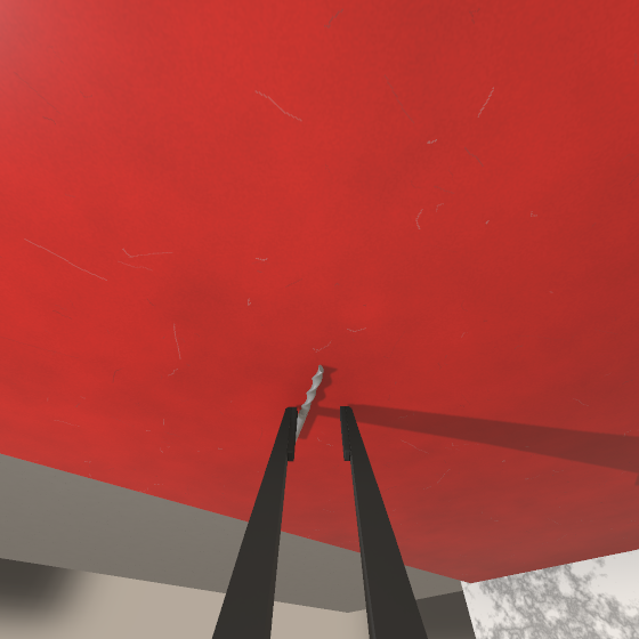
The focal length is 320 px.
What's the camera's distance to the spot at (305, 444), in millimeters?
About 166 mm.

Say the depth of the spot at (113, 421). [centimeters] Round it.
About 15 cm.

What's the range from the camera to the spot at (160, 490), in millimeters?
About 201 mm.

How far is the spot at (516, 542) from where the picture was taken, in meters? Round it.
About 0.27 m.

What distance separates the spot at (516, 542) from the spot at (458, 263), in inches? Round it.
About 12 in.

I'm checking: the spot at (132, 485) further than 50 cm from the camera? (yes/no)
No.

